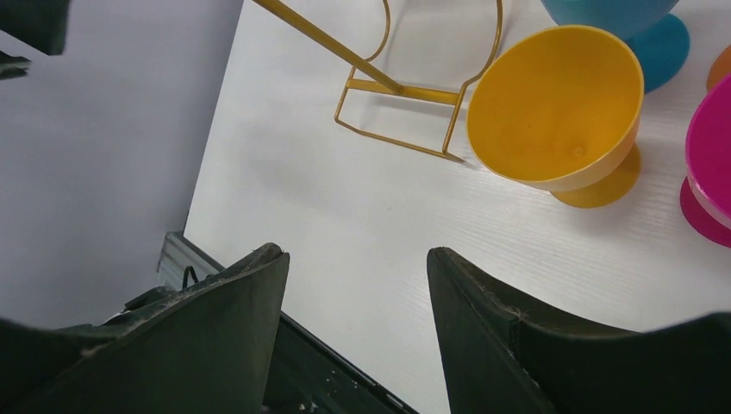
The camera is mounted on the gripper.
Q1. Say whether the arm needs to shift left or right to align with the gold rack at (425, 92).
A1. right

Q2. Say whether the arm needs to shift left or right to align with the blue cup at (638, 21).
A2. right

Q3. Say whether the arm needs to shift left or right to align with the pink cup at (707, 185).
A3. right

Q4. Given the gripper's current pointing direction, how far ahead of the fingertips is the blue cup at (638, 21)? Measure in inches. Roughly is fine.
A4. 5 in

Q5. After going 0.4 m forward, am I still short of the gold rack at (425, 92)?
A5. no

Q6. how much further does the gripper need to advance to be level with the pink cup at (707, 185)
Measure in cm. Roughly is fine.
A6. 2 cm

